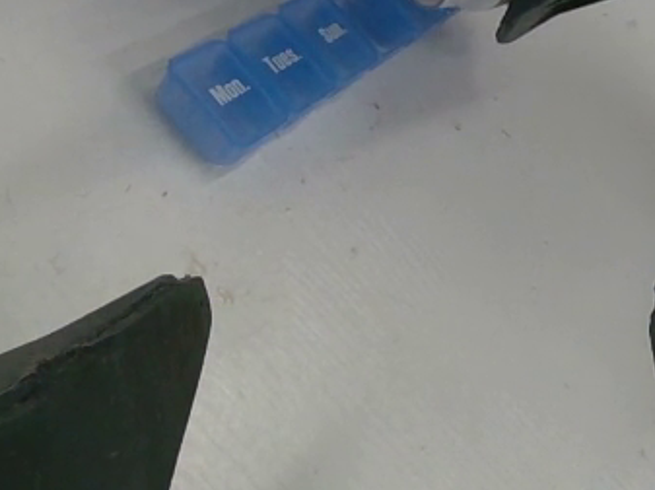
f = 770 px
- the blue pill organiser located at (232, 92) lateral offset from jaws: Left 68 mm
- gripper approach offset of the blue pill organiser located at (232, 92): 114 mm
